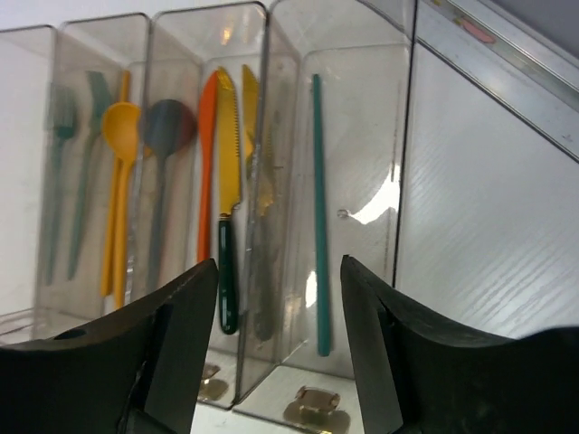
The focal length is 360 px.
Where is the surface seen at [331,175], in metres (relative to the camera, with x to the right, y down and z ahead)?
(0.027, -0.029, 0.241)

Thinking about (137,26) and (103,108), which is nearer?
(137,26)

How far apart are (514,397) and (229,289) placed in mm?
229

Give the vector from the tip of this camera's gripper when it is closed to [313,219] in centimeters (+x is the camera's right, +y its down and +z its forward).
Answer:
(2.0, -1.9, 9.5)

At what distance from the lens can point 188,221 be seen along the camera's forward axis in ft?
0.892

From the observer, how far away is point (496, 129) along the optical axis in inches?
8.34

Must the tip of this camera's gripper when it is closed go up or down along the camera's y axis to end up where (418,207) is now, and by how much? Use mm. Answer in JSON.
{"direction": "up", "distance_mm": 27}

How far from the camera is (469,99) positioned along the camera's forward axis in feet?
0.711

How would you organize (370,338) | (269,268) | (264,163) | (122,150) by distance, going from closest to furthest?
(370,338) → (264,163) → (269,268) → (122,150)

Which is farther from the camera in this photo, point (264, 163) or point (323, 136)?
point (323, 136)

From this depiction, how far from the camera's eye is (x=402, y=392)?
0.227 ft

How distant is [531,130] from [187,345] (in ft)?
0.716

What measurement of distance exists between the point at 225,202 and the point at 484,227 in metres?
0.171

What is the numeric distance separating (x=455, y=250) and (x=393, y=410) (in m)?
0.163

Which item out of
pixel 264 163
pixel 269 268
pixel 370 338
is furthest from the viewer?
pixel 269 268

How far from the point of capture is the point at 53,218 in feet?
1.051

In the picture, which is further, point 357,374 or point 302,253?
point 302,253

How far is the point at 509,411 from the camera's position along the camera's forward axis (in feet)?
0.135

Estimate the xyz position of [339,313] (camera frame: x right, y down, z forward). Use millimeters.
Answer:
(32, 62, 237)

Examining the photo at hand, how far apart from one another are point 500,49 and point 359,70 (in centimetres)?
8.6

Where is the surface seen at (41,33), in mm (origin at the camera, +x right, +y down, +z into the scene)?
(-178, -133, 252)

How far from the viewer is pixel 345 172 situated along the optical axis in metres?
0.238

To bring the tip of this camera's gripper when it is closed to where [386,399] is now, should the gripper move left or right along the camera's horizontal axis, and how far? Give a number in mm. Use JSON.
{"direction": "right", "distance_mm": 27}

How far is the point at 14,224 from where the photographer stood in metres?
0.337

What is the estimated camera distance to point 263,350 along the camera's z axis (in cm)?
22.5

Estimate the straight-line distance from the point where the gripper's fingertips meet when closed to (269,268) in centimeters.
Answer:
8.1

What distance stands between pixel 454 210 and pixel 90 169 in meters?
0.288
